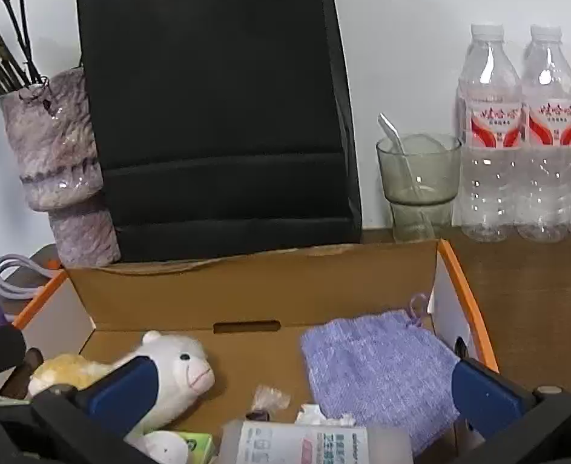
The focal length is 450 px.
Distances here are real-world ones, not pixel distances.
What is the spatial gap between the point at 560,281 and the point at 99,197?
0.50 meters

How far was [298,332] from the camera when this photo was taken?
358 mm

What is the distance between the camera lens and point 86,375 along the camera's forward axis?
0.26 m

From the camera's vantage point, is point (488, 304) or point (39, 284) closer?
point (488, 304)

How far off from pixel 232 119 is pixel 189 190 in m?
0.09

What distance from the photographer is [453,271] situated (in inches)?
11.09

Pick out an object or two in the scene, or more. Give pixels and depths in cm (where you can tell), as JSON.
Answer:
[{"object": "open cardboard box", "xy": [257, 291], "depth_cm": 35.5}, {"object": "small green carton", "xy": [196, 448], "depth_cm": 24.4}, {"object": "smoky green glass", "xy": [417, 182]}, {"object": "matte black paper bag", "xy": [214, 91], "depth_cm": 38.5}, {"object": "tiny clear wrapper", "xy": [269, 400]}, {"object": "coarse-woven lavender drawstring pouch", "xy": [378, 375], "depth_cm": 28.1}]

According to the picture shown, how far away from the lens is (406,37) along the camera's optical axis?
422 mm

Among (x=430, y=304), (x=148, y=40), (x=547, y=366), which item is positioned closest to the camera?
(x=547, y=366)

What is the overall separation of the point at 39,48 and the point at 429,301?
1.898ft

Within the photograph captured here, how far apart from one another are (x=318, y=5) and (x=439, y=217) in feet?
0.78

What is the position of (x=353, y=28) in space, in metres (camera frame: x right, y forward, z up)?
(0.068, 0.431, 0.212)

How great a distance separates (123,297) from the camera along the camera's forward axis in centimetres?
37.9

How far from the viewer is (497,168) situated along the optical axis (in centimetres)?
40.7

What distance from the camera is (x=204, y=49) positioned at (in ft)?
1.22

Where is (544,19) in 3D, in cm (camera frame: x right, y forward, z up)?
(26.2, 37.0, 22.3)

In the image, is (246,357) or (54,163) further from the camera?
(54,163)

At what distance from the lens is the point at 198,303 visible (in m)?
0.37
